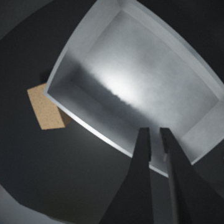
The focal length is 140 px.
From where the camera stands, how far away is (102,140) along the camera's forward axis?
1.081 feet

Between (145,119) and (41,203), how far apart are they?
915mm

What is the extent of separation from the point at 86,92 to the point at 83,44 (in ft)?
0.35

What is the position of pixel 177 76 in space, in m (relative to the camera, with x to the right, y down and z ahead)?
(0.121, -0.068, 0.227)

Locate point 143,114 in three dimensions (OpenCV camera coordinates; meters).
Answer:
(0.066, 0.005, 0.274)

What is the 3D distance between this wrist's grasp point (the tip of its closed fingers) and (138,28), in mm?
198

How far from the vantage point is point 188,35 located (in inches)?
7.55

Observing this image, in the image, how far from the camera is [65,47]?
0.17 m

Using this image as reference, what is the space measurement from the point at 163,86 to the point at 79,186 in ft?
1.50

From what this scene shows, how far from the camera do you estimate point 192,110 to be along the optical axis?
247mm

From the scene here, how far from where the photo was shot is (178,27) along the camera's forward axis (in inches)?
7.50

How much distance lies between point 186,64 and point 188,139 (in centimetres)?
15.8

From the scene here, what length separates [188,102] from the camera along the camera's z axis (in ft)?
0.79

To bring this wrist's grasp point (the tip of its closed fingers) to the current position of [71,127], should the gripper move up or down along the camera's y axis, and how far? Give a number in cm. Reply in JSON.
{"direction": "down", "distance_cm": 2.3}

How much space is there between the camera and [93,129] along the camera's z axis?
0.21 meters

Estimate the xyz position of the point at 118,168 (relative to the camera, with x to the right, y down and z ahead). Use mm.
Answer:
(13, 160, 363)

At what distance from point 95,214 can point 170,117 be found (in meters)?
0.64

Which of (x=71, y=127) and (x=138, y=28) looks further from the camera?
(x=71, y=127)

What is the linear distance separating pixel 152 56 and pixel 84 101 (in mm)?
151

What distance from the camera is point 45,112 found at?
26.9 centimetres

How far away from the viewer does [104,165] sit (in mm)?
369
